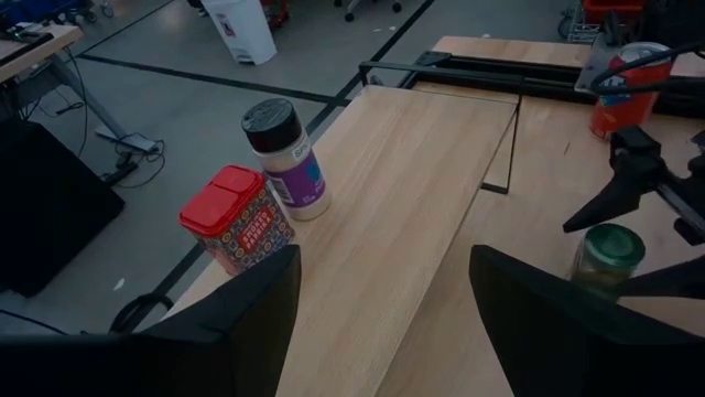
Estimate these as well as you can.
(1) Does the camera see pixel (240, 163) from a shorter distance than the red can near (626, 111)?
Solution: no
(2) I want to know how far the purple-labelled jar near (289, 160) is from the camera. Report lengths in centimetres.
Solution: 29.5 cm
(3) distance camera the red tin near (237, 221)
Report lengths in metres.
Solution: 0.274 m
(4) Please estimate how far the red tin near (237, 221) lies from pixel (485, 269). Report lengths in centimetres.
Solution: 21.8 cm
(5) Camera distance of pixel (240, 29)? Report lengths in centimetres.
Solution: 264.0 cm
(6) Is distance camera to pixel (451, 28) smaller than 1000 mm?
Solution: no
